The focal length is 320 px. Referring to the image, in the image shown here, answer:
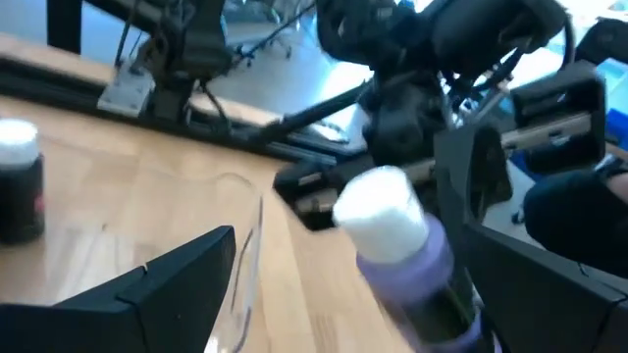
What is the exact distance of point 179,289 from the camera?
0.07 m

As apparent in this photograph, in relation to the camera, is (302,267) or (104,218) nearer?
(104,218)

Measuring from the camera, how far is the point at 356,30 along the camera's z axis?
8.73 inches

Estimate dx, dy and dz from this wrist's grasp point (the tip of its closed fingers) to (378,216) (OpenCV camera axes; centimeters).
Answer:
(1.1, -0.6, 0.0)

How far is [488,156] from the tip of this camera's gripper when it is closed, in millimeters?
85

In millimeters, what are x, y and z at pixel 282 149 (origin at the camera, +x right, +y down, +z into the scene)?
(-60, -52, 553)

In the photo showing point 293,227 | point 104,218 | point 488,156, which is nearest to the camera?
point 488,156

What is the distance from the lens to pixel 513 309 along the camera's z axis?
0.08 meters

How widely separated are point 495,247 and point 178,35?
41.9 cm

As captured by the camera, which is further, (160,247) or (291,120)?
(291,120)

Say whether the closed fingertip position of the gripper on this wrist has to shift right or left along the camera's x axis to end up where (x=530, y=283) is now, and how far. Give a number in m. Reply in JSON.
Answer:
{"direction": "right", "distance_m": 0.042}

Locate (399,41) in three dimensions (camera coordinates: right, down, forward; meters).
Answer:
(0.057, -0.094, 0.216)

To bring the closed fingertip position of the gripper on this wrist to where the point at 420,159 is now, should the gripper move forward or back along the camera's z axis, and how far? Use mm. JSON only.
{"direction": "forward", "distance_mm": 69}

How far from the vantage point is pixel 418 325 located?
0.12 metres

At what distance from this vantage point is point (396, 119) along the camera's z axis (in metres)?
0.19

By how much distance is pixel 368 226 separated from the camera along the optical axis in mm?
111

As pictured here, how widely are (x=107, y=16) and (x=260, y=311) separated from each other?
797 millimetres

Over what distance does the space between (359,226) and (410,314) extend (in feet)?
0.14

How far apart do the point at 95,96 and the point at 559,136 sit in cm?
53.0

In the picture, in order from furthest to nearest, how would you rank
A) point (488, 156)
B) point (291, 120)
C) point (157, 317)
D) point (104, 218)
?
1. point (291, 120)
2. point (104, 218)
3. point (488, 156)
4. point (157, 317)

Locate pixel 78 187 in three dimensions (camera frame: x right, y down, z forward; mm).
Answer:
(-250, 8, 332)

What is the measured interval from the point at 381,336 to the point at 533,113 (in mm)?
278

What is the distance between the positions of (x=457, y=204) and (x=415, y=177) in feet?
0.17

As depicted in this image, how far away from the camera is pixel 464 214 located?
127mm

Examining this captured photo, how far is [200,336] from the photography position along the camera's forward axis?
0.08m

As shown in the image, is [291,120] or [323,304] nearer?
[323,304]

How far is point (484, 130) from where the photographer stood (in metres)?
0.14
